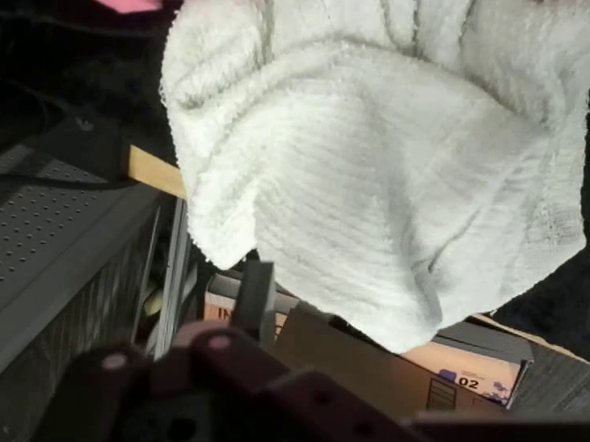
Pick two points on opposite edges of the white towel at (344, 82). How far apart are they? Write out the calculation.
Actual size ~ 18.0 cm
Edge pixels: (184, 4), (580, 197)
Size in pixels = sqrt((580 - 184)**2 + (197 - 4)**2) = 441 px
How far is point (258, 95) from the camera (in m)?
0.226
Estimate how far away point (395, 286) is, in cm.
21.3
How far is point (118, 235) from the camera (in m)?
1.091
